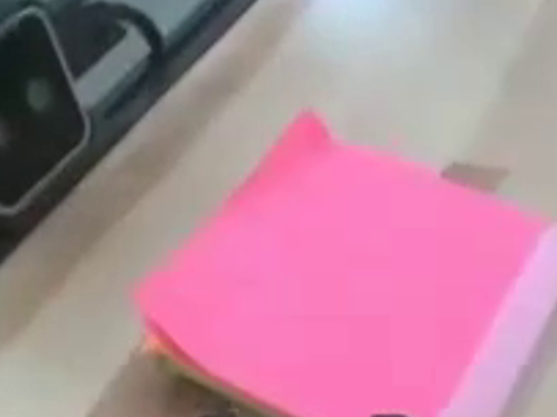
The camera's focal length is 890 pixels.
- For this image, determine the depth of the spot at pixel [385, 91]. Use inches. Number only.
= 10.7
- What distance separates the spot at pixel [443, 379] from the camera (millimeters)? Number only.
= 176
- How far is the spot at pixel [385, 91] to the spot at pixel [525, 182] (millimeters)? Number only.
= 60
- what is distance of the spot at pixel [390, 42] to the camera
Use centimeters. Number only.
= 29.6
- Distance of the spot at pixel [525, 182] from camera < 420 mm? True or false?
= True.
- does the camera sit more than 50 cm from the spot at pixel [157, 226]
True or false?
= False.
